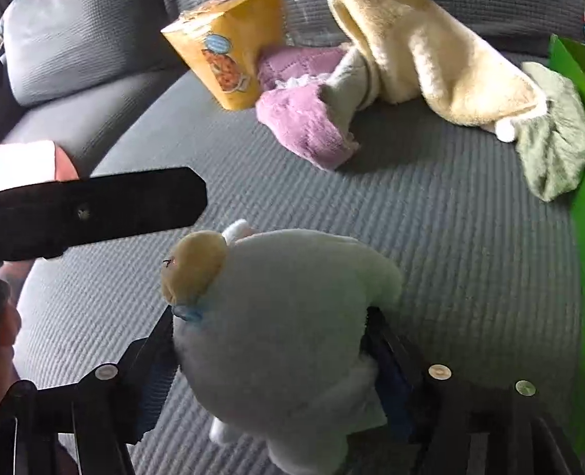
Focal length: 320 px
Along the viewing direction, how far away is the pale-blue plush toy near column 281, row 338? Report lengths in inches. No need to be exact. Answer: Its depth is about 4 in.
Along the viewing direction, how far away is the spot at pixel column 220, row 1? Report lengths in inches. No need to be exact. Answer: Its depth is about 9 in.
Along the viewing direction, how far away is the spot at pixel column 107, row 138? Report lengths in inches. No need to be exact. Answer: Its depth is about 15 in.
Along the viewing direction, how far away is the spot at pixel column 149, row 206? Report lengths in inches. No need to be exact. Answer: Its depth is about 3 in.
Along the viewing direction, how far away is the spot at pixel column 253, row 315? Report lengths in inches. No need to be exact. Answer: Its depth is about 4 in.
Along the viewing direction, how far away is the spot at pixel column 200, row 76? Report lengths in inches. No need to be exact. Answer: Its depth is about 12 in.
